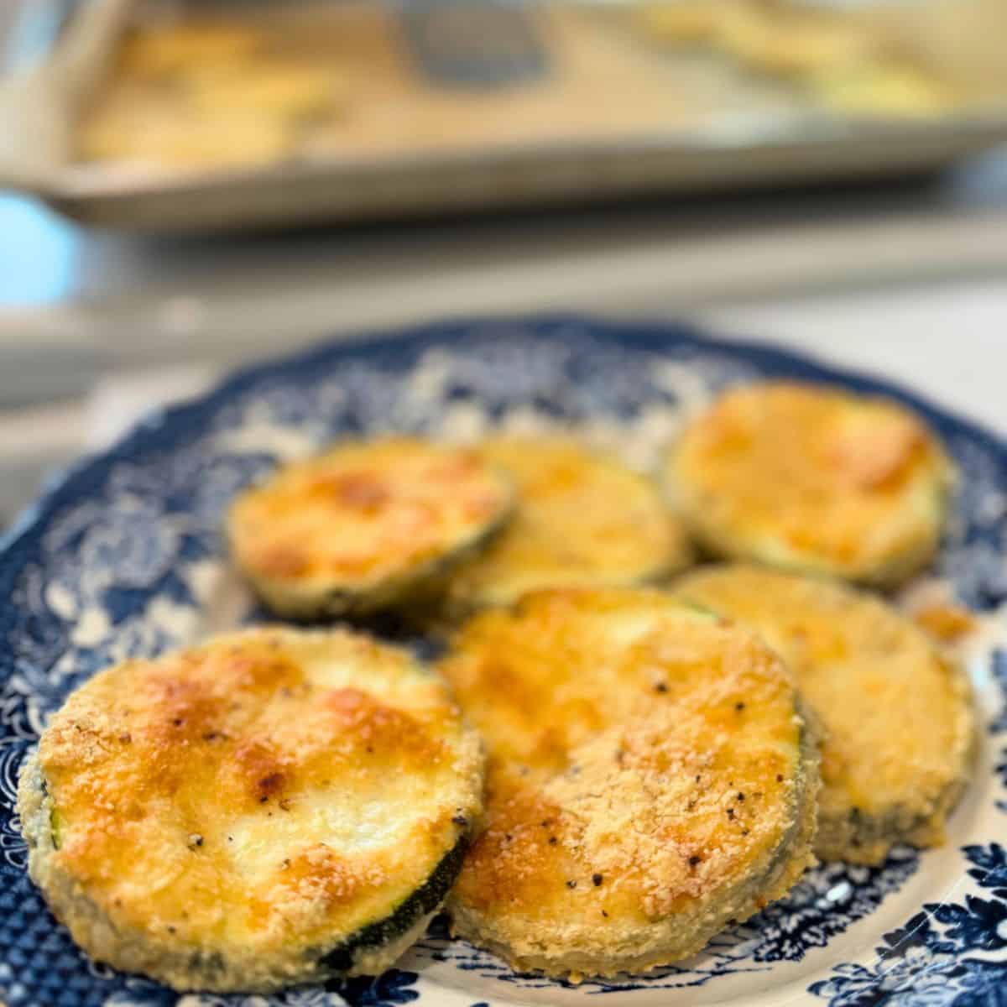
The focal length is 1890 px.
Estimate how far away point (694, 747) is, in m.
0.256
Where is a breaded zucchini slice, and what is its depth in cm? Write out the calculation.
Position in the image: (252, 810)
Opposite edges: (30, 842), (482, 774)
Apparent size = √((482 − 30)² + (842 − 774)²) = 457 px
Real size ≈ 5.9 cm
Distance from the camera = focal length × real size ÷ apparent size = 1890 × 5.9 ÷ 457 = 24.4 cm
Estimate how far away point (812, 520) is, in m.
0.314
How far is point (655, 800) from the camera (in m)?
0.251
